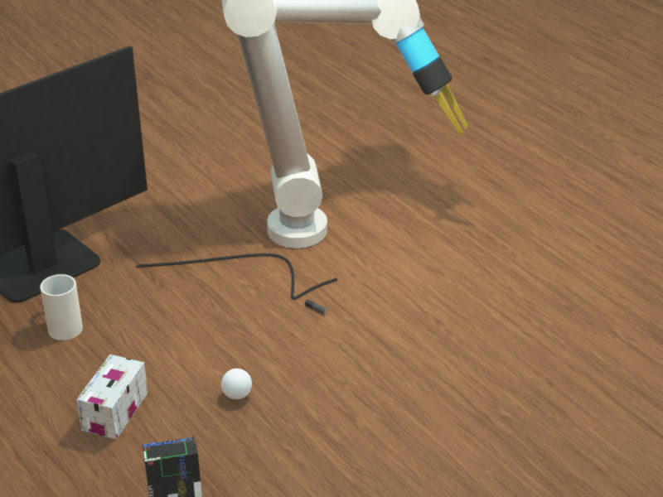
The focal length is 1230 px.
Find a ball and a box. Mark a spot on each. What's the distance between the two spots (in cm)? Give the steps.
Ball: at (236, 383), depth ≈ 225.7 cm
Box: at (112, 396), depth ≈ 218.7 cm
Offset in the image plane ≈ 21.6 cm
Depth offset = 225.7 − 218.7 = 7.0 cm
Distance = √(offset in the image plane² + depth offset²) = √(21.6² + 7.0²) = 22.7 cm
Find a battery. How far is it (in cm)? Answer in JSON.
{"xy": [316, 306], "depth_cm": 249.6}
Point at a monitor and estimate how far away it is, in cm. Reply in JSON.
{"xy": [65, 166], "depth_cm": 255.1}
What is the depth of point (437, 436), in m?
2.215
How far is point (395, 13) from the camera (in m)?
2.532
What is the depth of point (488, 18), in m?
3.610
